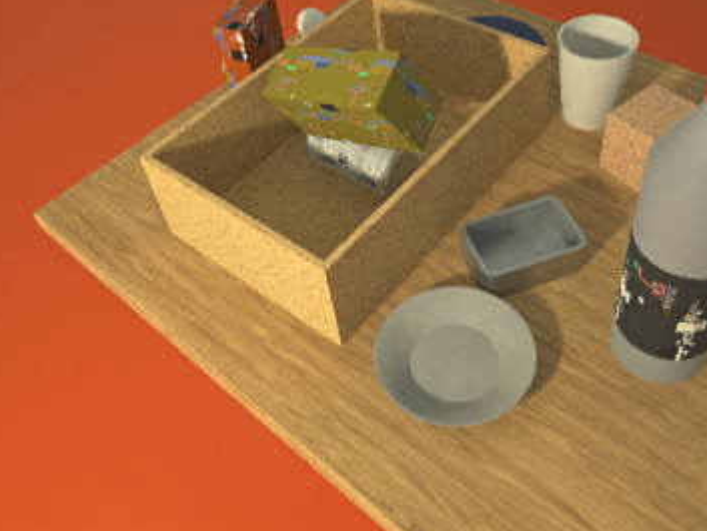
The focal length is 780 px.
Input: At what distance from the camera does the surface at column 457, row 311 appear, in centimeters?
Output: Approx. 77.1 centimetres.
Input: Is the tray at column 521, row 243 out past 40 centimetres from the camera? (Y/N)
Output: Y.
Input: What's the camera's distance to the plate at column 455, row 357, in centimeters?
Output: Approx. 74.6 centimetres.
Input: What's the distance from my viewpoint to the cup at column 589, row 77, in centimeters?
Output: Approx. 85.0 centimetres.
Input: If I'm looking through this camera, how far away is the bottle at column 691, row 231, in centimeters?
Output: Approx. 55.1 centimetres.
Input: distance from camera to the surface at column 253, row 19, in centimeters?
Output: Approx. 89.3 centimetres.
